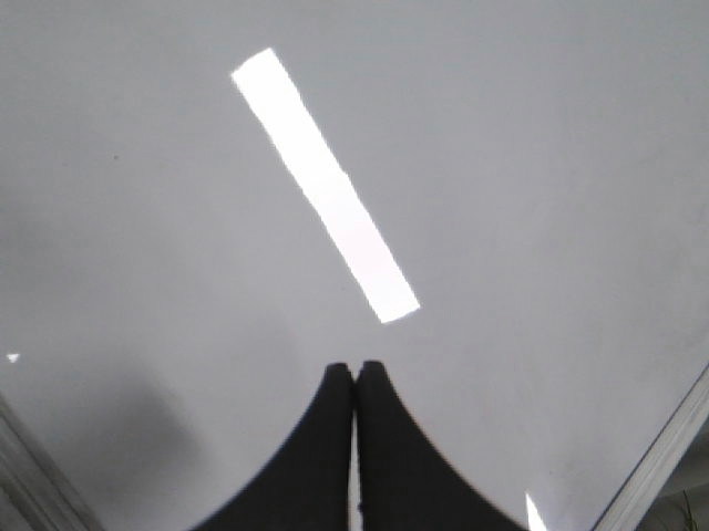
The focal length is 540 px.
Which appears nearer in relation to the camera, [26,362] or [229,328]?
[26,362]

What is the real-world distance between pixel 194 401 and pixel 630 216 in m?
0.230

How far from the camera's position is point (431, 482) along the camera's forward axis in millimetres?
72

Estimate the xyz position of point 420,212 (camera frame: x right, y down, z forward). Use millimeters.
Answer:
(24, -16, 210)

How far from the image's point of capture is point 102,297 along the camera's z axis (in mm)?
155

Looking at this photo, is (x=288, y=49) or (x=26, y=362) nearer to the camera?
(x=26, y=362)

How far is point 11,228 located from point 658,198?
0.294 m

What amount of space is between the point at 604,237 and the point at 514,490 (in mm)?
127

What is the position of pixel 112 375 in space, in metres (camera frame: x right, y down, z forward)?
(-0.070, 0.035, 0.156)

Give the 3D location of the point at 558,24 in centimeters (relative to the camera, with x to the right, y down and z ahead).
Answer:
(9.2, -10.5, 25.2)

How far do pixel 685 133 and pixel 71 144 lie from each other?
306 mm

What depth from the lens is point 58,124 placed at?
0.150 metres

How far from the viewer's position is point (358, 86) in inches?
7.77

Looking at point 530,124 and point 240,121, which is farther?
point 530,124

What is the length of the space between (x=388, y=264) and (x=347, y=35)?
0.084m

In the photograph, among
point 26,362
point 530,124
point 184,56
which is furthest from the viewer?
point 530,124

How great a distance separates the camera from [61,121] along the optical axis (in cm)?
15.1

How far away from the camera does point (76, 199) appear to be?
0.152 metres

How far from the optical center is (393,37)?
0.674ft

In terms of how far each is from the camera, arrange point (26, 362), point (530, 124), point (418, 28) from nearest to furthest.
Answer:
point (26, 362) < point (418, 28) < point (530, 124)

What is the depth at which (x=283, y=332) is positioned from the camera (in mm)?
182

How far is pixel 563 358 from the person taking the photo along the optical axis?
10.01 inches

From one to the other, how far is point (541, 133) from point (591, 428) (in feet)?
0.478
